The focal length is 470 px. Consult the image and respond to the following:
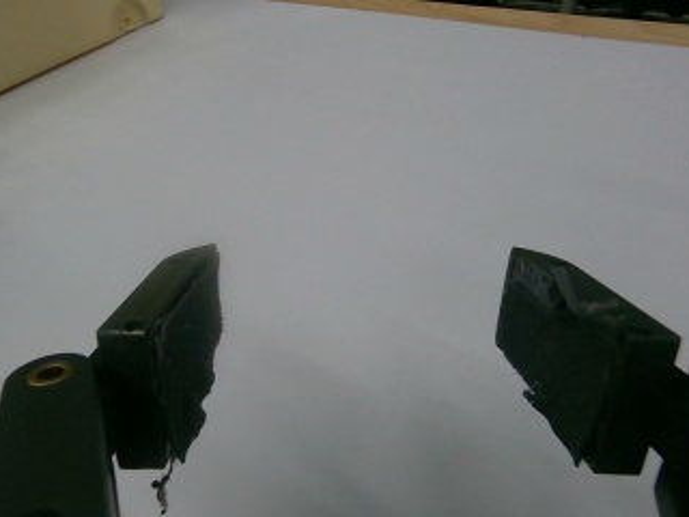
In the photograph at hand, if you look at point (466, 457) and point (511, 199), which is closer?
point (466, 457)

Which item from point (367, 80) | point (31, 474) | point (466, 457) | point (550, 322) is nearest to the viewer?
point (31, 474)

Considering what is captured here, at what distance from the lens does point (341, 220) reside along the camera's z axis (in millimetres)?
258

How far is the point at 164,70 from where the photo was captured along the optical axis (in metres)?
0.41

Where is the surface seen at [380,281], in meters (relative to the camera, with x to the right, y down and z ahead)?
(0.017, 0.011, 0.226)

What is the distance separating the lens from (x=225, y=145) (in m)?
0.32

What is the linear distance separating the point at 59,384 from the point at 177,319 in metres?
0.02

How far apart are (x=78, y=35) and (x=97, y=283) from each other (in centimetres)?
33.0

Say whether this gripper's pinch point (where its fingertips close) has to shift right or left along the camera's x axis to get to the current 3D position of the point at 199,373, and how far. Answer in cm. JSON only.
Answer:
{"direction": "left", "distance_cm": 2.8}

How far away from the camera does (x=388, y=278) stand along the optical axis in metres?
0.23

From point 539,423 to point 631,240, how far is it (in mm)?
113

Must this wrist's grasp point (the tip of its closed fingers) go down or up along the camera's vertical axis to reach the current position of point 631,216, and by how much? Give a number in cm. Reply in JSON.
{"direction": "up", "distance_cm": 2.8}

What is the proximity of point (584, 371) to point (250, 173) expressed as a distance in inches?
9.81

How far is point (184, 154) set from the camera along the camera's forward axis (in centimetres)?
31.5

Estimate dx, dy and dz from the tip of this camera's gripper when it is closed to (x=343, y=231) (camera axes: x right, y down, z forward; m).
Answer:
(-0.002, -0.021, 0.140)

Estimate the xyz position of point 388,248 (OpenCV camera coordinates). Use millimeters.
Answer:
(22, -5, 241)

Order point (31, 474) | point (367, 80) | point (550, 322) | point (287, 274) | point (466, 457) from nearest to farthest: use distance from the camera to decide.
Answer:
1. point (31, 474)
2. point (550, 322)
3. point (466, 457)
4. point (287, 274)
5. point (367, 80)

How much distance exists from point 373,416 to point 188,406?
0.373 feet

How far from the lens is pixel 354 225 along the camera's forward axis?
0.25m

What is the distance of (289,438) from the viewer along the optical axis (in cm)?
17.6

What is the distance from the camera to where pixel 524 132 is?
303 millimetres

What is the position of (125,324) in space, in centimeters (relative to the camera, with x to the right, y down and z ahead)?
(-3.3, 1.0, 6.9)

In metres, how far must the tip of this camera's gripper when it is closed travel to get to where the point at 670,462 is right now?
0.07

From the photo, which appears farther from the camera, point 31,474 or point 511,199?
point 511,199

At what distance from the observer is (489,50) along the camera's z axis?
388mm

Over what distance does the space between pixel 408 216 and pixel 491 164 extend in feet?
0.22

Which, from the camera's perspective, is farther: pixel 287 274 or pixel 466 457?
pixel 287 274
